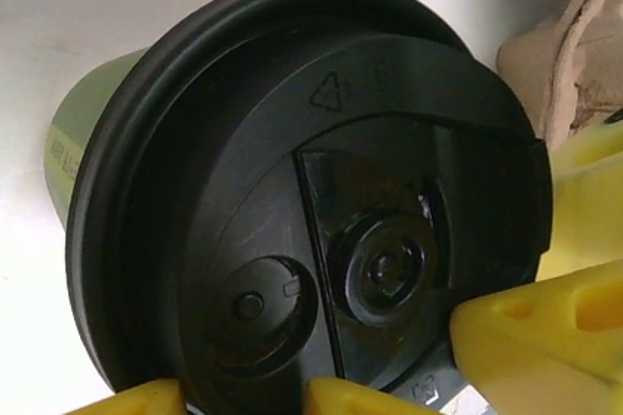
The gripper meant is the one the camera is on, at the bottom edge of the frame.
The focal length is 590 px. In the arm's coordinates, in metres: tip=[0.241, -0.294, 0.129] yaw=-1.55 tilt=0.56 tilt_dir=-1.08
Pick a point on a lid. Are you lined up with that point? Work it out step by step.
Lid: at (324, 266)
Going straight down, the gripper lands at: (245, 407)
Error right in the picture: about 0.010 m
Error up in the picture: about 0.025 m
Picture right, in the arm's axes = (cos(yaw), sin(yaw)) = (cos(-1.55), sin(-1.55)) = (0.021, -1.000)
Picture up, in the arm's axes = (-sin(yaw), cos(yaw)) = (1.000, 0.021)
Move = error right * picture right + error up * picture up = 0.010 * (0.021, -1.000) + 0.025 * (1.000, 0.021) = (0.025, -0.009) m
Target = tip + move = (0.241, -0.294) + (0.025, -0.009) = (0.266, -0.303) m
Length of the move = sqrt(0.025^2 + (-0.009)^2) = 0.027 m
Lined up (within 0.02 m)? 0.027 >= 0.02, so no
